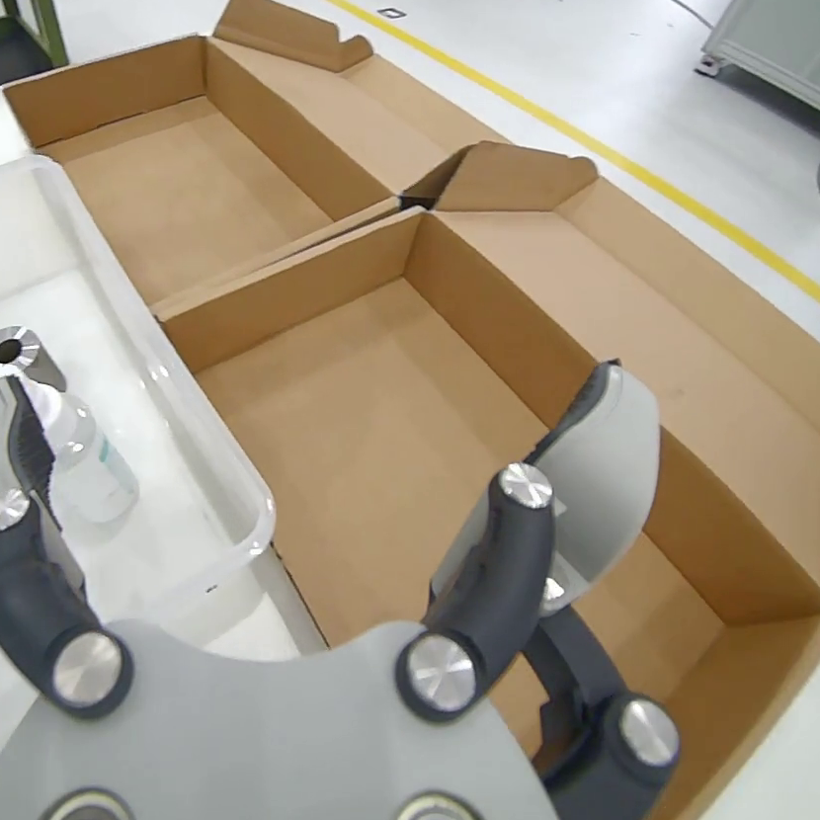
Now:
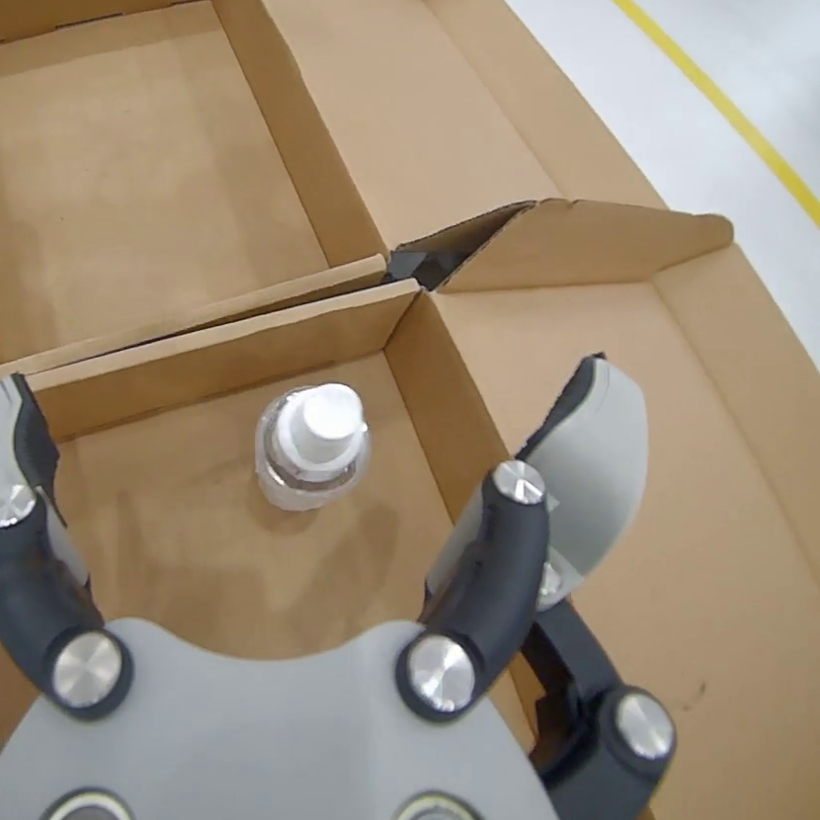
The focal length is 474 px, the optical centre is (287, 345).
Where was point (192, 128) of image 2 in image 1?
[223, 172]
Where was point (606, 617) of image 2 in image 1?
[599, 352]
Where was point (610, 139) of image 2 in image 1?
[499, 136]
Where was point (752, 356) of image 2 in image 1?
[635, 237]
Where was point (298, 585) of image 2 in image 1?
[401, 422]
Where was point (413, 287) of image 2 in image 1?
[418, 210]
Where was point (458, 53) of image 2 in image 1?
[383, 105]
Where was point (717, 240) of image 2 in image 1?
[590, 175]
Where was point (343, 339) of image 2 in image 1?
[380, 261]
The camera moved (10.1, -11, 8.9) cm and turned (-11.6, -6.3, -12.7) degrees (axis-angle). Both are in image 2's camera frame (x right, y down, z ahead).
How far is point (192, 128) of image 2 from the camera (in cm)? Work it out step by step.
Same point in image 1: (223, 172)
Lens distortion: small
With the camera's turn undone = (223, 172) rotated by (11.6, 6.3, 12.7) degrees = (326, 49)
Disparity in x = 326 - 192 = 134 px
Pixels from centre = 326 - 287 = 39 px
Depth = (focal length · move right - pixels from centre · move ahead) / disparity = (474 · 10.1 - 39 · 8.9) / 134 = (4787.4 - 347.1) / 134 = 4440.3 / 134 = 33.1 cm
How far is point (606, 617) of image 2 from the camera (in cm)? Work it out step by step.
Same point in image 1: (599, 352)
Lens distortion: too large to triangulate
Depth by eye ≈ 17.3 cm
